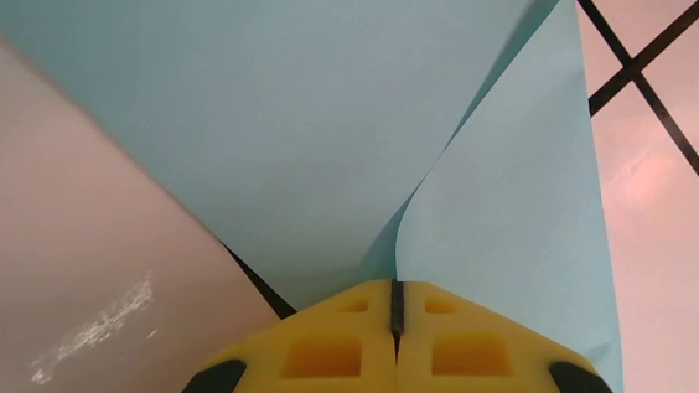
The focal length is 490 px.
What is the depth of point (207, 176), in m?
0.092
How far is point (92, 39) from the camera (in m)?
0.090
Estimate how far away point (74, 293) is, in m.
0.083
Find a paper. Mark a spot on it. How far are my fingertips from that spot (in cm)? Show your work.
Where the fingertips would meet: pixel (397, 306), depth ≈ 9.4 cm
Paper: pixel (284, 10), depth ≈ 10.2 cm
Forward = object depth − fingertip depth = 10.2 − 9.4 = 0.8 cm
Right of the fingertips ≈ -2.3 cm
Down from the fingertips ≈ -5.9 cm
Straight-line distance = √(forward² + right² + down²) = √(0.8² + (-2.3)² + (-5.9)²) = 6.4 cm
